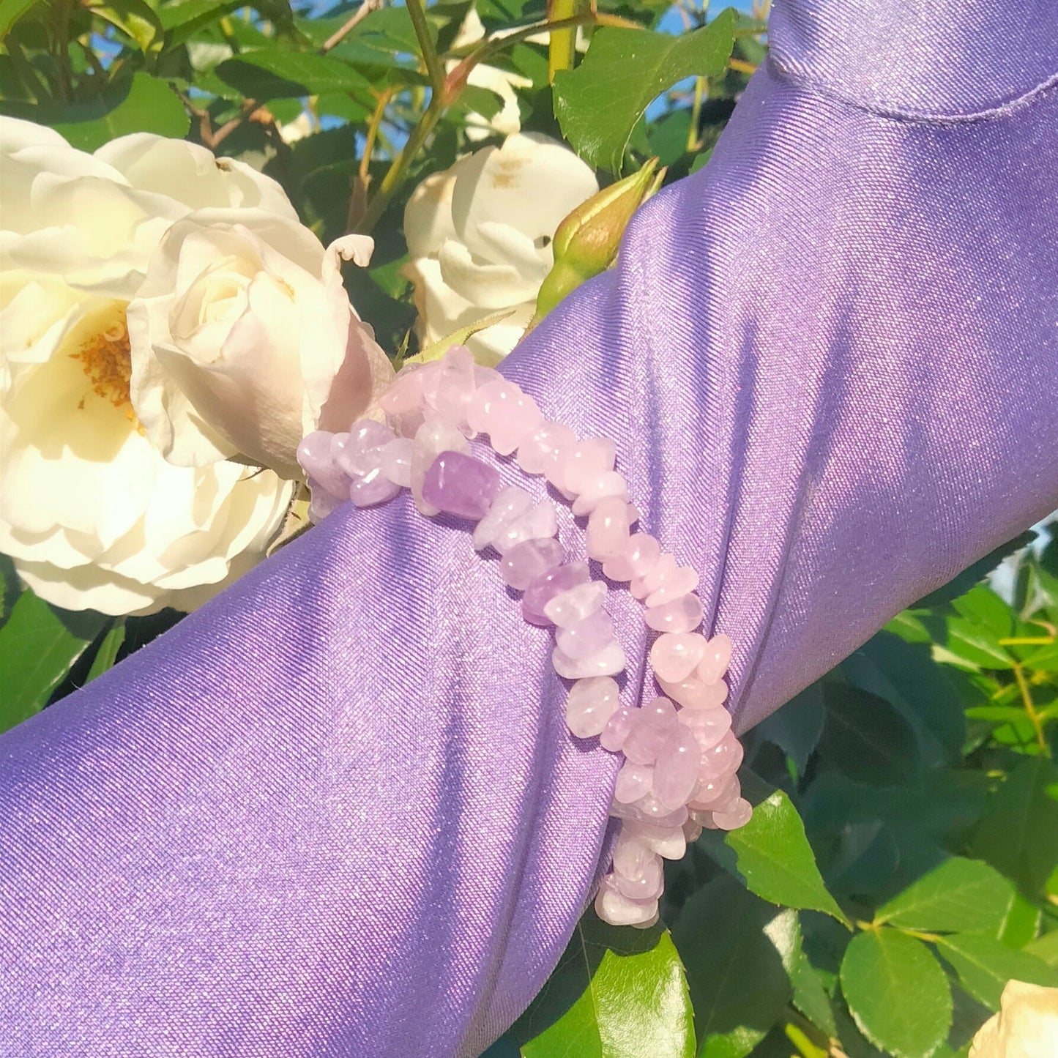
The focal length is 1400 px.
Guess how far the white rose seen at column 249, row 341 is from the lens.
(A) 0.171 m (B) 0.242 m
A
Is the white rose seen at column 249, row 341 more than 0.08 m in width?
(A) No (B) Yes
A
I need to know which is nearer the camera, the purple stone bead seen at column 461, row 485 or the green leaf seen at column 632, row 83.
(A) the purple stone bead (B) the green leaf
A
